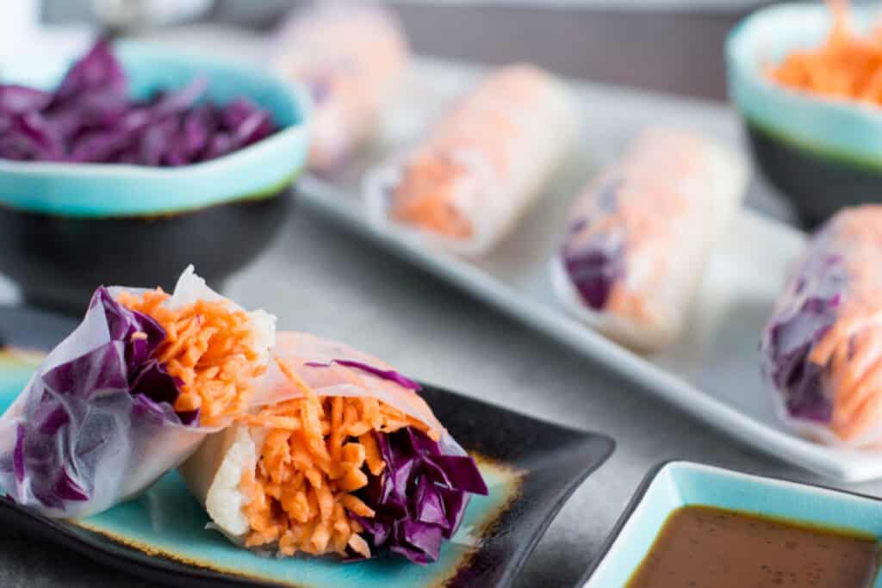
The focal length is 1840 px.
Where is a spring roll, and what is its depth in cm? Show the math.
Location: (334, 462)
Opposite edges: (199, 448), (482, 480)
Apparent size = sqrt((482 - 199)^2 + (480 - 448)^2) = 285 px
Real size ≈ 5.8 cm
Distance from the camera = focal length * real size / apparent size = 1840 * 5.8 / 285 = 37.4 cm
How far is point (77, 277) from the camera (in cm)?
45.9
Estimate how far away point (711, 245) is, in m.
0.541
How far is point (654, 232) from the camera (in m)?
0.515
